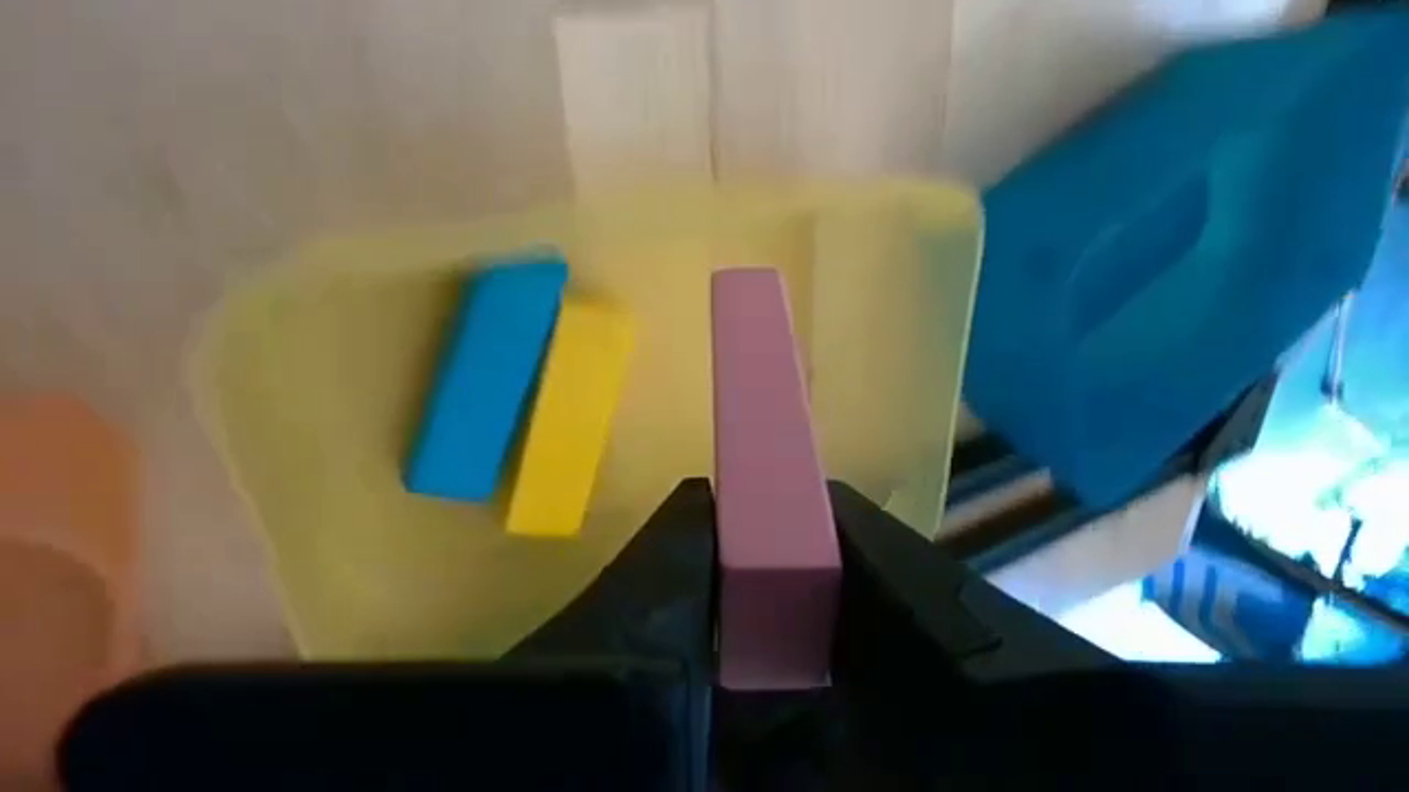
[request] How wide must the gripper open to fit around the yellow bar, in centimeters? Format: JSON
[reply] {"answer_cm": 2.4}
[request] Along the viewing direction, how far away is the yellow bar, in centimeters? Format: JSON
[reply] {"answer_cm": 20.6}
